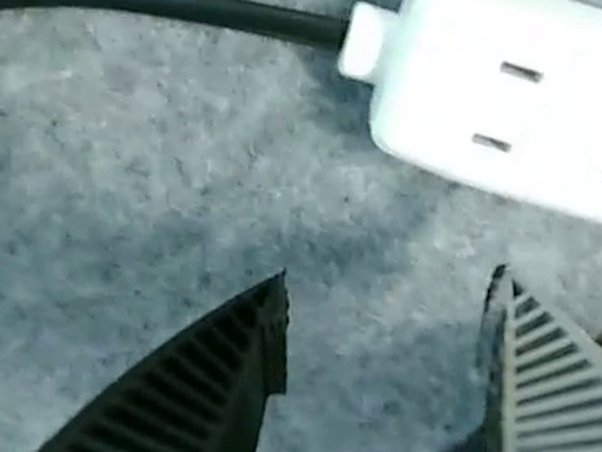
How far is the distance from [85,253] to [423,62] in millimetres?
104

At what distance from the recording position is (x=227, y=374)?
0.360ft

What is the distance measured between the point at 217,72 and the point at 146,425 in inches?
3.59

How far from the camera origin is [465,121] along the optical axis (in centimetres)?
14.4

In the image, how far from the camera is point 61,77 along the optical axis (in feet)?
0.565

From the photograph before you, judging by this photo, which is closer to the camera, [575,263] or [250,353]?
[250,353]

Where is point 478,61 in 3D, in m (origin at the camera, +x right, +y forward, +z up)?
(0.034, 0.138, 0.031)

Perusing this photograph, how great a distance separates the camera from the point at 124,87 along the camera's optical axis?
0.562 ft

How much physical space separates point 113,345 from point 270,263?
0.173 ft

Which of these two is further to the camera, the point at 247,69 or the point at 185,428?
the point at 247,69

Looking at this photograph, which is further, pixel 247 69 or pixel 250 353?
pixel 247 69

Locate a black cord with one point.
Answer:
(48, 0)

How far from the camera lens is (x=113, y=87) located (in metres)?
0.171

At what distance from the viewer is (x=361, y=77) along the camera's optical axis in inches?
5.89

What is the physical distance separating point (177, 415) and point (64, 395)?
130 millimetres

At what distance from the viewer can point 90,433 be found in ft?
0.315

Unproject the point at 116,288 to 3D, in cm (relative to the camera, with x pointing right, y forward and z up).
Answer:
(-4.9, 19.9, -1.6)

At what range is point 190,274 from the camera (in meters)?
0.194

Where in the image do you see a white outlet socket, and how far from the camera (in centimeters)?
[548,101], 14.0 centimeters
